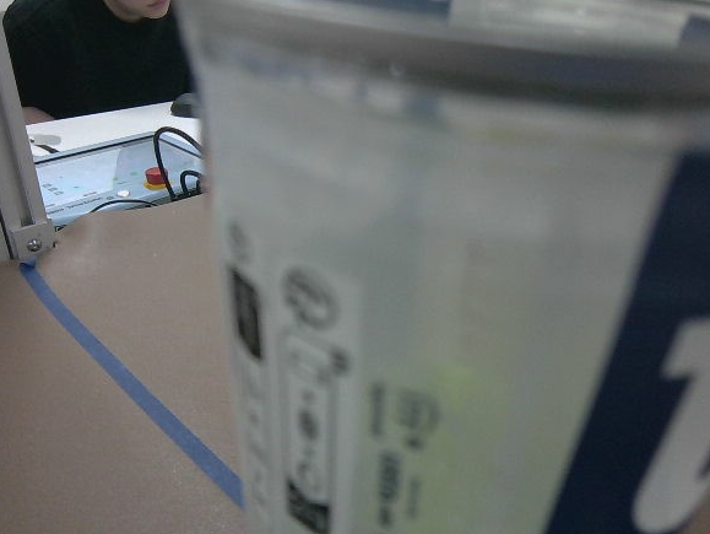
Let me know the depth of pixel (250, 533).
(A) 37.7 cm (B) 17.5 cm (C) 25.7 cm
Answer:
(C) 25.7 cm
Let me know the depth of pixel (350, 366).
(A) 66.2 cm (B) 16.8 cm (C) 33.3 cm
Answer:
(B) 16.8 cm
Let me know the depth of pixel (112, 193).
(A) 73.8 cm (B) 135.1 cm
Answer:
(A) 73.8 cm
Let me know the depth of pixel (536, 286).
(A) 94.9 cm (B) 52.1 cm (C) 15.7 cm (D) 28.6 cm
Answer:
(C) 15.7 cm
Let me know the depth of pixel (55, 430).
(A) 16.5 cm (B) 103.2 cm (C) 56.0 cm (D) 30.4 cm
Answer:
(D) 30.4 cm
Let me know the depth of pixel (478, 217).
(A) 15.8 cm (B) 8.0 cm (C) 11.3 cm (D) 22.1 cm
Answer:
(A) 15.8 cm
